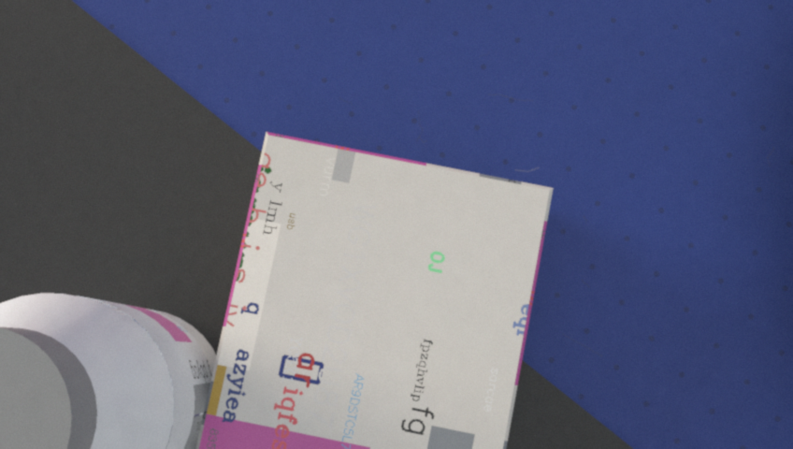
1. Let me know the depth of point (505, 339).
Roughly 21.9 cm from the viewpoint.
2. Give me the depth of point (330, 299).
Roughly 22.1 cm from the viewpoint.
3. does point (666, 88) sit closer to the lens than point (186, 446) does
No
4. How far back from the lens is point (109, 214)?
It's roughly 25.2 cm from the lens.
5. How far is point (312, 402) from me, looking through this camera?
Its depth is about 21.7 cm.
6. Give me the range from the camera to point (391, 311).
Approximately 22.0 cm.
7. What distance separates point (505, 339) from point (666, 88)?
Roughly 8.6 cm in a straight line.
